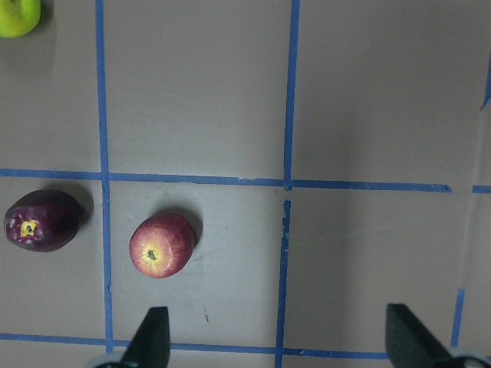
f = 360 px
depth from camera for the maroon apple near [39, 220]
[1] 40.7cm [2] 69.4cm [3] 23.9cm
[1]
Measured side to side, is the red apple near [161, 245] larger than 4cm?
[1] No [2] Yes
[2]
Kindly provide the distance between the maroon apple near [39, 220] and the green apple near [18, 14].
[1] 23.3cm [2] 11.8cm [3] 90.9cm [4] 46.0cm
[1]
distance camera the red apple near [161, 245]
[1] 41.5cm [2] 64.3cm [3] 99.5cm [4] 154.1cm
[1]
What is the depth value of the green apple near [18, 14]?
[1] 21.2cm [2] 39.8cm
[2]
